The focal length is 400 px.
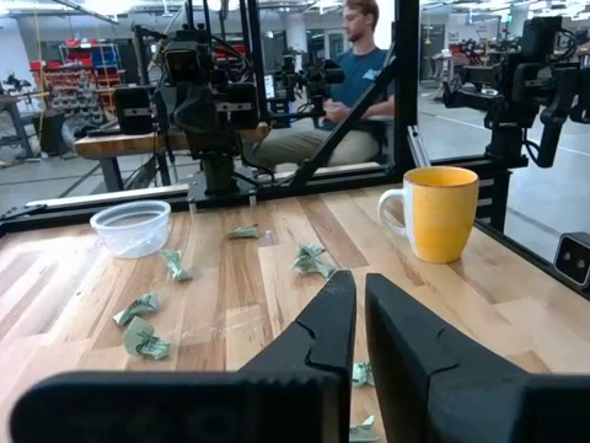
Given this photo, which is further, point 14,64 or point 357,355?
point 14,64

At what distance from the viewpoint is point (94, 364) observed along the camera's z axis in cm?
37.1

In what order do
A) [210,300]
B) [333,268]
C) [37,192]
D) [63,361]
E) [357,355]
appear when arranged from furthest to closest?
[37,192], [333,268], [210,300], [63,361], [357,355]

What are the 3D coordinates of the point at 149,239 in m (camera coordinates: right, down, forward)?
(-0.201, 0.025, 0.571)

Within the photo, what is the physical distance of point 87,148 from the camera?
1.66 m

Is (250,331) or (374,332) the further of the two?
(250,331)

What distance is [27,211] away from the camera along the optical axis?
0.76 m

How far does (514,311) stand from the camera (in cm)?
37.5

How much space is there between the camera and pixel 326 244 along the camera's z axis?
0.56 meters

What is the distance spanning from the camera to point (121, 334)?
1.352 ft

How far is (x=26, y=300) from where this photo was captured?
49.0 cm

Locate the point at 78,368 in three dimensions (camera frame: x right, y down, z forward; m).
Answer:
(-0.192, 0.131, 0.368)

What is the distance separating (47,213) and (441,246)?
0.69 m

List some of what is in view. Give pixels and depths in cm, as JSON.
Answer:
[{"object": "table", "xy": [239, 302], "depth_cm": 44.5}]

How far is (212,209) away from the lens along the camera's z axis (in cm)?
72.8

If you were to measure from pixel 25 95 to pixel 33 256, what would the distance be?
4.41m

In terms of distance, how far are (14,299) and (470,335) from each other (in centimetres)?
51.3

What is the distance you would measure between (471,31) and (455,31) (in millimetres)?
165
